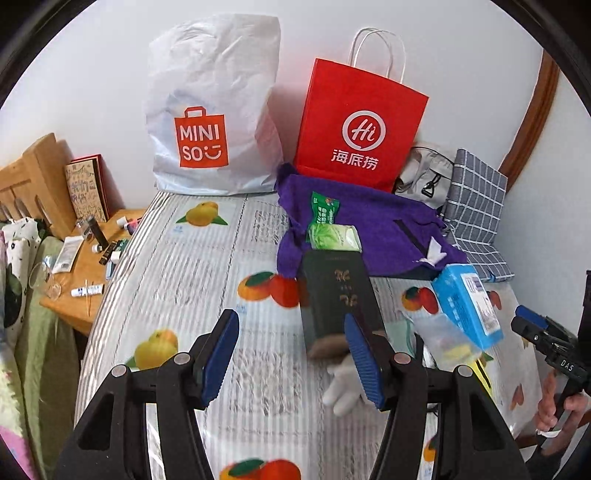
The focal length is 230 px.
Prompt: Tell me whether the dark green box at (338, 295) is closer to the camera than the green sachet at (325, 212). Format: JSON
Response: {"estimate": true}

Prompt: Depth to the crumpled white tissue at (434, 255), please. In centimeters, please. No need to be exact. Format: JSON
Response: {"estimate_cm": 38}

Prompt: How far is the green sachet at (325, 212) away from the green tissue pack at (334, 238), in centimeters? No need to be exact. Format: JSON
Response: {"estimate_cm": 9}

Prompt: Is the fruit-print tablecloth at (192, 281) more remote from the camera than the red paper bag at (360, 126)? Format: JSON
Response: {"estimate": false}

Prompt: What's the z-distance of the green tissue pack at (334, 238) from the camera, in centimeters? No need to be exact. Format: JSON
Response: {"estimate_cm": 34}

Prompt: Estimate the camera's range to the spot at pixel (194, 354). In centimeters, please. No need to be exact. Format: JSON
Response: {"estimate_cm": 8}

